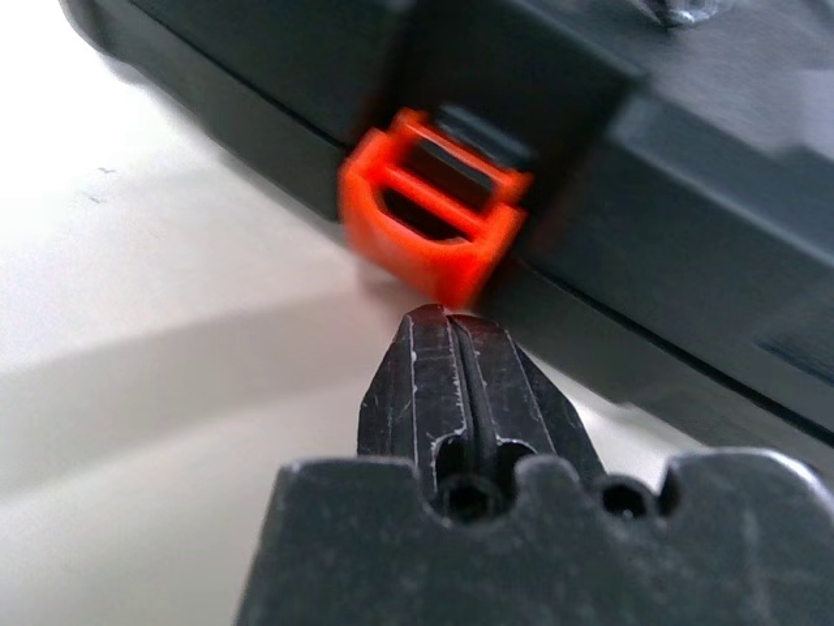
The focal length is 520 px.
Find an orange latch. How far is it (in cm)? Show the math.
Position in the image: (435, 222)
Edges: (388, 269), (462, 146)
Span in pixels = √((462 − 388)² + (269 − 146)²) = 144 px
True span ≈ 2.5 cm
Depth = focal length × true span ÷ span in pixels = 520 × 2.5 ÷ 144 = 9.0 cm
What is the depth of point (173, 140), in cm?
12.1
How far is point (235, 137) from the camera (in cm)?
11.1
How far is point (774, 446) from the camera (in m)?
0.09
